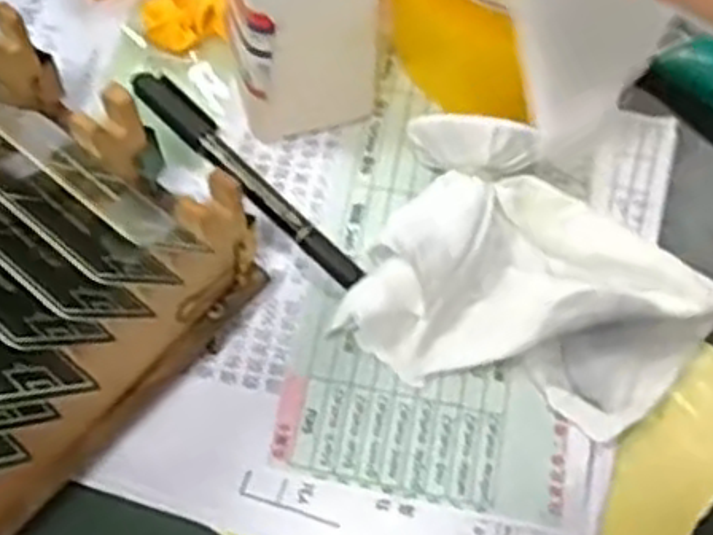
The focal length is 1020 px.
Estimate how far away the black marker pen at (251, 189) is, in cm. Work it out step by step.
Edge pixels: (137, 73), (360, 281)
Real size parallel to the image plane ≈ 12.4 cm
Size in pixels = √((360 − 137)² + (281 − 73)²) = 305 px
Distance from the camera = focal length × real size / size in pixels = 1020 × 12.4 / 305 = 41.5 cm
